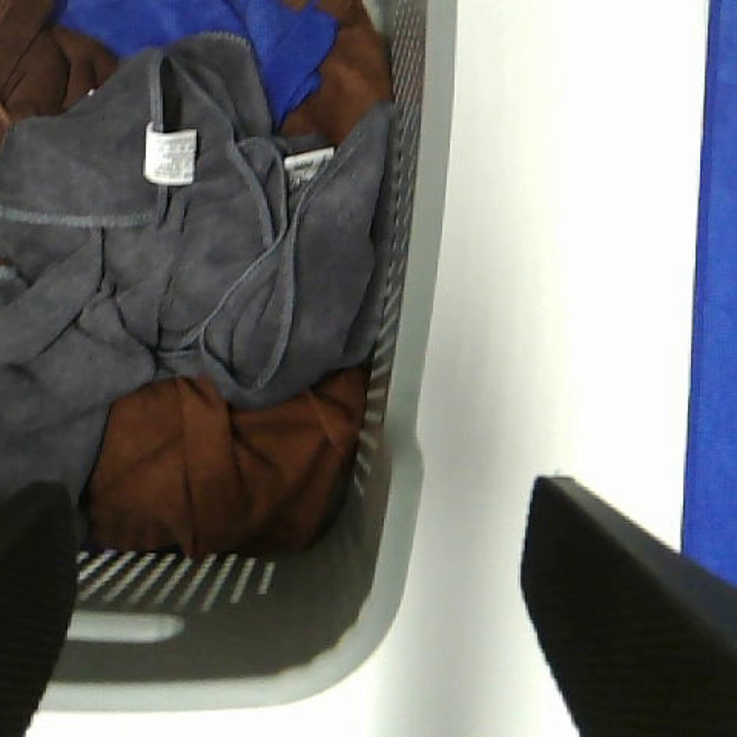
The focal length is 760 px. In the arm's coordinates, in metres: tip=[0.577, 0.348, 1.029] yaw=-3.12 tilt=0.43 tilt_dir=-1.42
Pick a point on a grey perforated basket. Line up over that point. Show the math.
Grey perforated basket: at (169, 633)
Spot straight below the gripper: (318, 430)
Gap right in the image: about -0.050 m
Gap up in the image: about -0.064 m
Image right, in the arm's axes = (cos(yaw), sin(yaw)) = (cos(-3.12), sin(-3.12)) = (-1.000, -0.022)
Image up, in the arm's axes = (-sin(yaw), cos(yaw)) = (0.022, -1.000)
Move = gap right * image right + gap up * image up = -0.050 * (-1.000, -0.022) + (-0.064) * (0.022, -1.000) = (0.049, 0.065) m
New position = tip + move = (0.577, 0.348) + (0.049, 0.065) = (0.626, 0.413) m
Length of the move = sqrt(0.049^2 + 0.065^2) = 0.081 m
Already lined up (within 0.02 m)? 0.081 >= 0.02, so no
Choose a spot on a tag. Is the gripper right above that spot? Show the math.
Tag: at (169, 152)
Spot straight below the gripper: (318, 430)
Gap right in the image: about -0.072 m
Gap up in the image: about 0.132 m
Image right, in the arm's axes = (cos(yaw), sin(yaw)) = (cos(-3.12), sin(-3.12)) = (-1.000, -0.022)
Image up, in the arm's axes = (-sin(yaw), cos(yaw)) = (0.022, -1.000)
Move = gap right * image right + gap up * image up = -0.072 * (-1.000, -0.022) + 0.132 * (0.022, -1.000) = (0.075, -0.130) m
New position = tip + move = (0.577, 0.348) + (0.075, -0.130) = (0.652, 0.218) m
Length of the move = sqrt(0.075^2 + (-0.130)^2) = 0.150 m
Lined up (within 0.02 m)? 0.150 >= 0.02, so no
